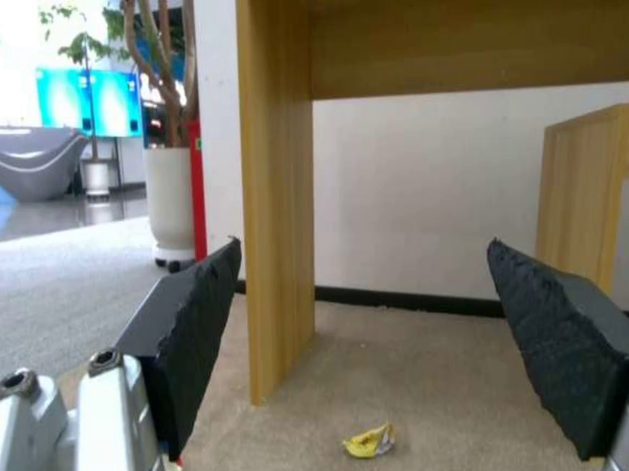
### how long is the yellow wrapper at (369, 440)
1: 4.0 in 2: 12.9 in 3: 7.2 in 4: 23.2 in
1

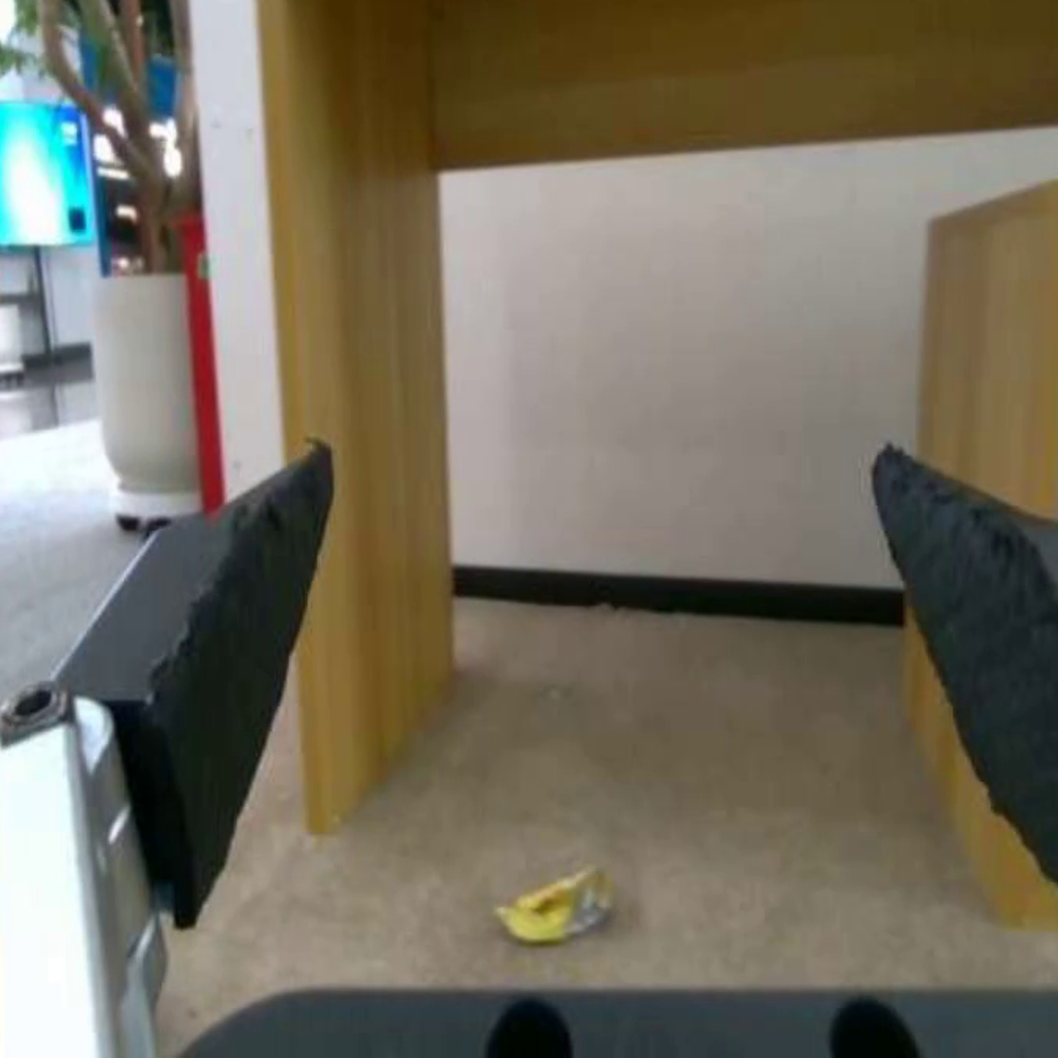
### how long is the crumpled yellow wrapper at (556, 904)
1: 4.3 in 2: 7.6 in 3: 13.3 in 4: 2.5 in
1

